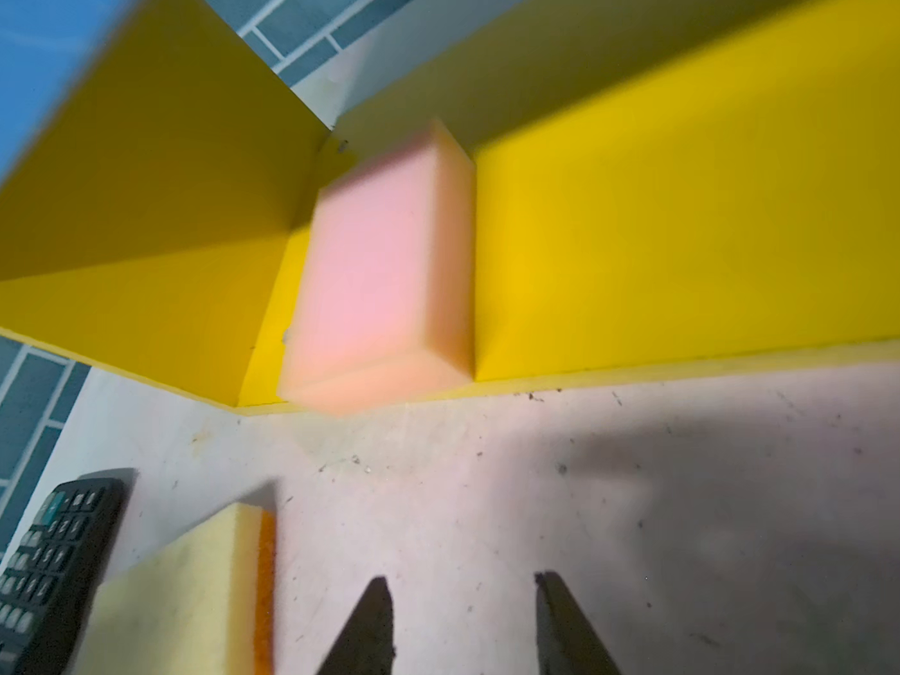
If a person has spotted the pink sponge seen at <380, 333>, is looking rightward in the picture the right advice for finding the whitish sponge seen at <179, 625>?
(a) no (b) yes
a
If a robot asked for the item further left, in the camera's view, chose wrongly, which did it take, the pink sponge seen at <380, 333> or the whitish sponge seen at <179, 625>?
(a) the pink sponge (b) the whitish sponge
a
